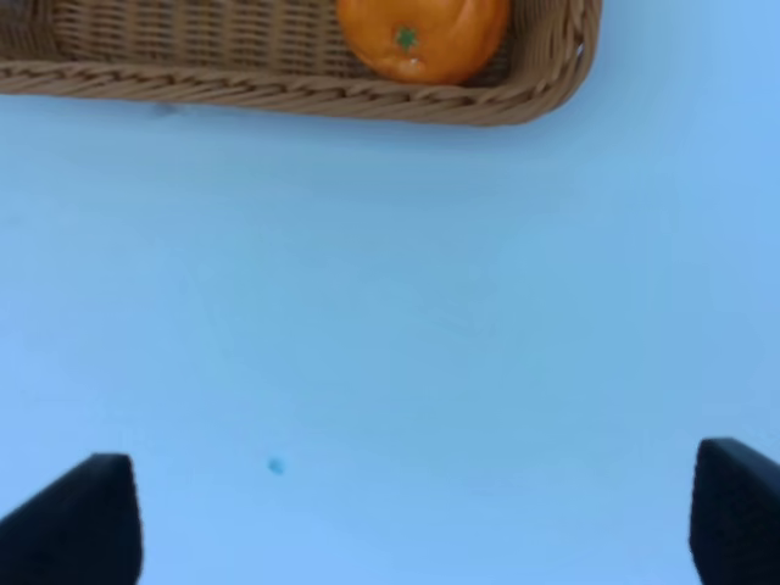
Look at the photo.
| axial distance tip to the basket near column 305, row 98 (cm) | 24.4 |
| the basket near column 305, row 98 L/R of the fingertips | left |
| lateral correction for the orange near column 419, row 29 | right |
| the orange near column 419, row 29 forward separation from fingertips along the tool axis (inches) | 10.0 |
